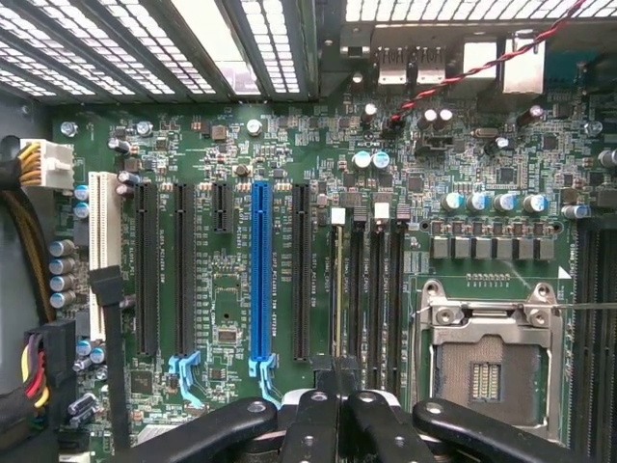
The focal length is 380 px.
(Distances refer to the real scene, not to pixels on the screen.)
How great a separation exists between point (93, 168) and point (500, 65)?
0.207 m

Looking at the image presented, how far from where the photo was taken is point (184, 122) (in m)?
0.200

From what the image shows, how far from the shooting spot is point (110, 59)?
0.482 ft

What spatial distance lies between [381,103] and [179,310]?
15.0 cm

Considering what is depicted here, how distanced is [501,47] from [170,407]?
242 millimetres

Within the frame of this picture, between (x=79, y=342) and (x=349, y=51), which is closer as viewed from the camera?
(x=349, y=51)

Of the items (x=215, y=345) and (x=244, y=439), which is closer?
(x=244, y=439)

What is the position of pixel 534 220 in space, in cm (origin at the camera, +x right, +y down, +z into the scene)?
(11.6, -0.8, 19.2)

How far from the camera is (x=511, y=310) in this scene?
0.626ft

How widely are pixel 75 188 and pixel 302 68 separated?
0.459 ft

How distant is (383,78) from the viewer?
0.179 m

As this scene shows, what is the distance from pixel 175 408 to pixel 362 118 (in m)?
0.184

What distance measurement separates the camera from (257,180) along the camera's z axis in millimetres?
199

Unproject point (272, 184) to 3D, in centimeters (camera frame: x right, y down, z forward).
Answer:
(-1.8, -2.7, 19.8)

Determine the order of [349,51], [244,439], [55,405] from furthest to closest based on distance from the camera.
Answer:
[55,405] > [349,51] > [244,439]

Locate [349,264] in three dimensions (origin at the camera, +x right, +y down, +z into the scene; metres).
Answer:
(0.022, 0.015, 0.196)

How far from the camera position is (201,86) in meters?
0.176

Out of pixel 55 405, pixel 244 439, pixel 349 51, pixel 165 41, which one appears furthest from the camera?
pixel 55 405

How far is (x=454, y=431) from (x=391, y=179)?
129 millimetres

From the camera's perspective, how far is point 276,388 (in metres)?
0.202

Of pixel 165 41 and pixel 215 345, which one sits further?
pixel 215 345

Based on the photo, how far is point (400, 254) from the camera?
19.4cm

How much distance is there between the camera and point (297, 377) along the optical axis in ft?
0.660
